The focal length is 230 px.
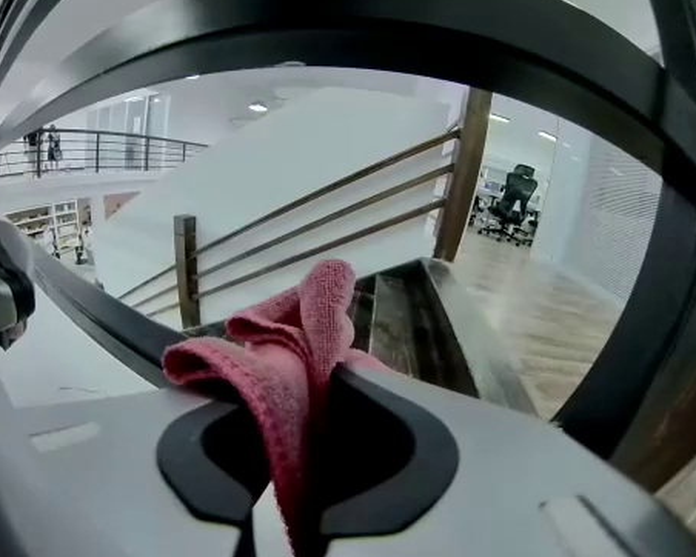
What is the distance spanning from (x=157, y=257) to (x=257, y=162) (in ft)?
4.669

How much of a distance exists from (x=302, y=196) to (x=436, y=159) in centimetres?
82.5

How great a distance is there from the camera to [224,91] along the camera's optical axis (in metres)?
4.539

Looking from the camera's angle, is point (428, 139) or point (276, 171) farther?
point (276, 171)

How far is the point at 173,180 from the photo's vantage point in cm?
146.8

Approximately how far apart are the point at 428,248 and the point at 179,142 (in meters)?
6.199

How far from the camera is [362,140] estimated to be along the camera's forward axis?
119.9cm

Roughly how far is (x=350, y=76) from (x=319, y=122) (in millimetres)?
4500

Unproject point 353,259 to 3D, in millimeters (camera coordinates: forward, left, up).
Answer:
(1426, -35, 119)

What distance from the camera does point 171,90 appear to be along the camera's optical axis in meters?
3.353

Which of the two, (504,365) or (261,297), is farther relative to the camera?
(261,297)

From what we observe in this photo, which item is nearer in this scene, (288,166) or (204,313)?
(288,166)

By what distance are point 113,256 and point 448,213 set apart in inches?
131.90

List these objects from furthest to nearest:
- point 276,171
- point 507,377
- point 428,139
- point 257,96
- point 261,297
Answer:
point 257,96 → point 261,297 → point 276,171 → point 428,139 → point 507,377

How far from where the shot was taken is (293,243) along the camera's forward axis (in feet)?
4.838

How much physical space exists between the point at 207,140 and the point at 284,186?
6066 mm

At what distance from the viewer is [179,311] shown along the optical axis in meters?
1.897

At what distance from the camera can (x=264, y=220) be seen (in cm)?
142.2

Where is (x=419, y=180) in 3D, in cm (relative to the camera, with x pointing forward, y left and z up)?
(120.7, -41.0, 53.5)

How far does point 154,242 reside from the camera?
67.40 inches

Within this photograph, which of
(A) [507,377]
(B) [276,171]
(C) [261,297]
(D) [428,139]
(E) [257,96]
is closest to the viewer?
(A) [507,377]

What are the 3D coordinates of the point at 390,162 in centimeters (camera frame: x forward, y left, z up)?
(118.1, -24.7, 63.5)

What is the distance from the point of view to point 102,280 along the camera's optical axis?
6.844 feet
